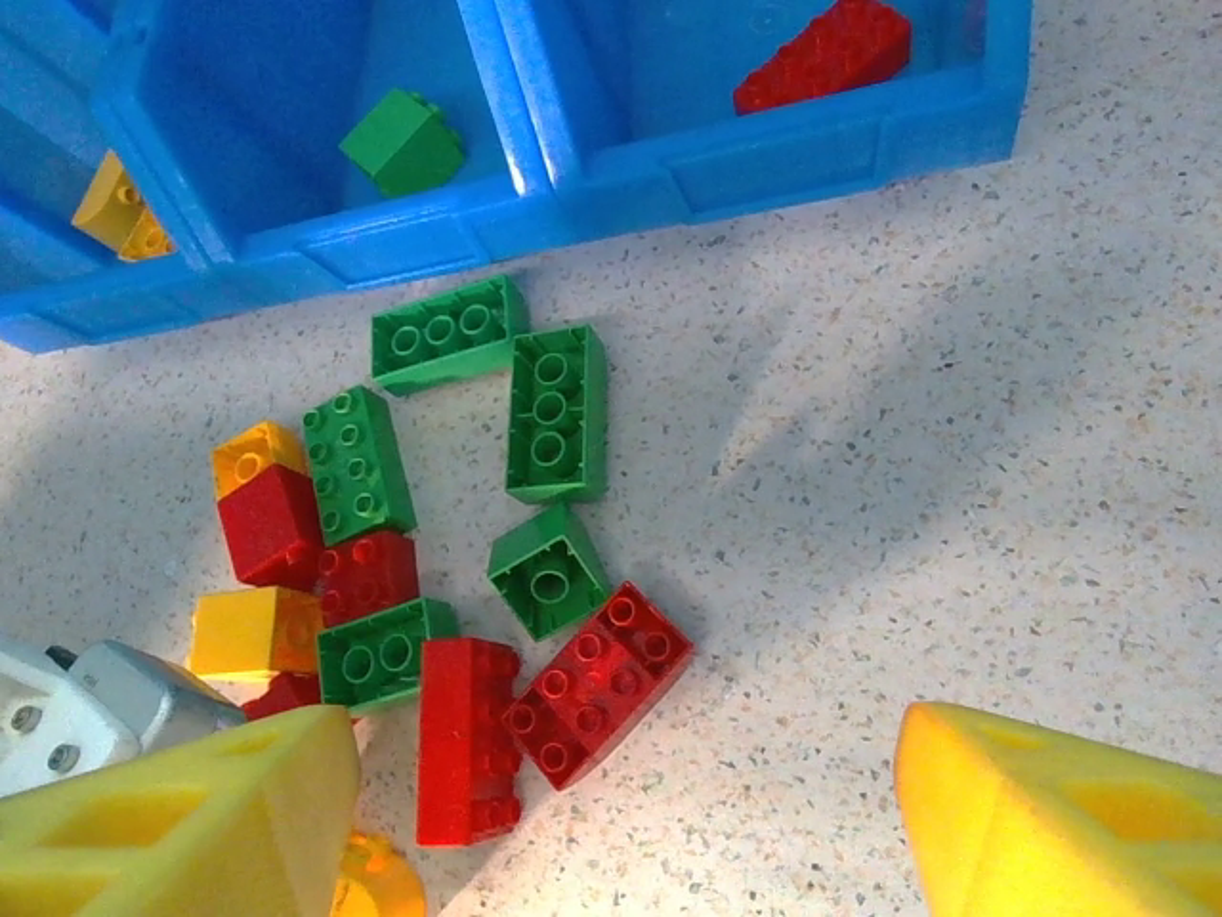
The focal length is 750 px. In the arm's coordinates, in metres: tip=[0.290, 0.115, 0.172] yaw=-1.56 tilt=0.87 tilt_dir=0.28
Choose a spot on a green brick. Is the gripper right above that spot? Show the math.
Green brick: at (455, 335)
Spot straight below the gripper: (781, 750)
Error right in the picture ≈ -0.112 m
Error up in the picture ≈ 0.159 m
Picture right, in the arm's axes = (cos(yaw), sin(yaw)) = (cos(-1.56), sin(-1.56)) = (0.011, -1.000)
Picture up, in the arm's axes = (-sin(yaw), cos(yaw)) = (1.000, 0.011)
Move = error right * picture right + error up * picture up = -0.112 * (0.011, -1.000) + 0.159 * (1.000, 0.011) = (0.158, 0.114) m
Goal = tip + move = (0.290, 0.115) + (0.158, 0.114) = (0.448, 0.229) m
Length of the move = sqrt(0.158^2 + 0.114^2) = 0.195 m
Lined up (within 0.02 m)? 0.195 >= 0.02, so no
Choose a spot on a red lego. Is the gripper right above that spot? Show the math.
Red lego: at (600, 686)
Spot straight below the gripper: (781, 750)
Error right in the picture ≈ -0.053 m
Error up in the picture ≈ 0.020 m
Picture right, in the arm's axes = (cos(yaw), sin(yaw)) = (cos(-1.56), sin(-1.56)) = (0.011, -1.000)
Picture up, in the arm's axes = (-sin(yaw), cos(yaw)) = (1.000, 0.011)
Move = error right * picture right + error up * picture up = -0.053 * (0.011, -1.000) + 0.020 * (1.000, 0.011) = (0.019, 0.053) m
Goal = tip + move = (0.290, 0.115) + (0.019, 0.053) = (0.309, 0.168) m
Length of the move = sqrt(0.019^2 + 0.053^2) = 0.056 m
Lined up (within 0.02 m)? 0.056 >= 0.02, so no
